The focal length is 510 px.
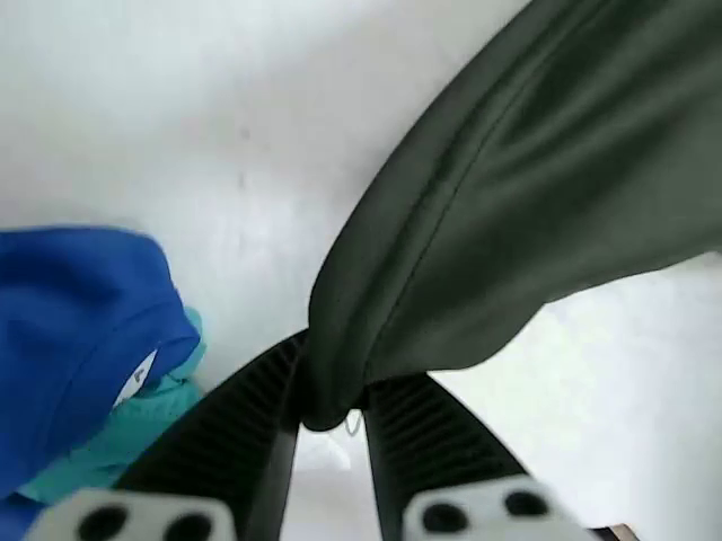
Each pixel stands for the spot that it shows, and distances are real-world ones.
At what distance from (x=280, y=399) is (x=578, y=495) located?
22.6cm

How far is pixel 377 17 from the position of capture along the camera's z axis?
0.744 ft

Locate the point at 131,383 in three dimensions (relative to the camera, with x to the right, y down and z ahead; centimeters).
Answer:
(-8.8, 4.4, 19.8)

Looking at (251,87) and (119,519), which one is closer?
(119,519)

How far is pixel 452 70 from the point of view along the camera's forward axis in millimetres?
228

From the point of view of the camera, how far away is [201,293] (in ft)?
0.855

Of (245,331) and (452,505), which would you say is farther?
(245,331)

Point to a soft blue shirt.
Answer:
(79, 303)

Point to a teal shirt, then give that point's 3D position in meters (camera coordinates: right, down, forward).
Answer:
[125, 433], at (-0.095, 0.066, 0.208)

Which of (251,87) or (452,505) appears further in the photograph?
(251,87)

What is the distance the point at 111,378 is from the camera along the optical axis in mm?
190

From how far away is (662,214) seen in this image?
20.8 cm

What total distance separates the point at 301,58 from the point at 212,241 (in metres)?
0.097

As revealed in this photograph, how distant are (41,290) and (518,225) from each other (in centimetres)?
19.8

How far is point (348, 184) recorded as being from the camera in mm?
243

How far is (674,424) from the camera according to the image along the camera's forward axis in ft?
0.832

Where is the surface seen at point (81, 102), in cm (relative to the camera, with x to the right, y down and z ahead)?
(-13.4, -8.1, 24.6)

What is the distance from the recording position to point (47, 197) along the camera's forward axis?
10.14 inches

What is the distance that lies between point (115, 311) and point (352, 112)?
133 millimetres
